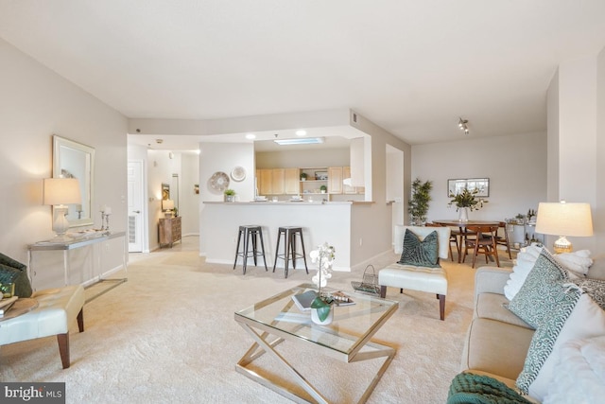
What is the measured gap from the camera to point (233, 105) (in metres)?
4.44

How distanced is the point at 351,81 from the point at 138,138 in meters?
4.04

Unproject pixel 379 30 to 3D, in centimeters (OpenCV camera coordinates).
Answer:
(64, -142, 246)

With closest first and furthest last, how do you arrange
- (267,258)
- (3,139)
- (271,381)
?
(271,381) → (3,139) → (267,258)

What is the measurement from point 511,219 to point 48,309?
772 centimetres

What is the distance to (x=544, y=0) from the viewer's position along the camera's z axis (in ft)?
6.88

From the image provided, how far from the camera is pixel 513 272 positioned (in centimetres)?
209

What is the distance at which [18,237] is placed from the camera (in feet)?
9.45

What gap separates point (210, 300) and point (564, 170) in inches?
155

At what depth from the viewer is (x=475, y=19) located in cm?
231

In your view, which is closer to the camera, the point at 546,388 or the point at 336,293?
the point at 546,388

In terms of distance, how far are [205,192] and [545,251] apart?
540 centimetres

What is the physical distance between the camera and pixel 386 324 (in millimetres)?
2596

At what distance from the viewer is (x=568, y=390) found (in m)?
0.83

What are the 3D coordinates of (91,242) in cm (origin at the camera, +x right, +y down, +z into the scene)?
(-236, 45, 332)

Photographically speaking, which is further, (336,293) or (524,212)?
(524,212)

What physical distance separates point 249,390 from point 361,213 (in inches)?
141

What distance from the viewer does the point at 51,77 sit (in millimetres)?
3275

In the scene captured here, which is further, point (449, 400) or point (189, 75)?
point (189, 75)

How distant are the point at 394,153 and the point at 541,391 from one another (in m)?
6.46

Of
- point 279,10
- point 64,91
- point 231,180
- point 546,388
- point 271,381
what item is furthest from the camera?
point 231,180

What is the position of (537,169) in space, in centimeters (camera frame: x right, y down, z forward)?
(499, -68, 633)

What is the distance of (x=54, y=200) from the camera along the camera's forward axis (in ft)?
9.91
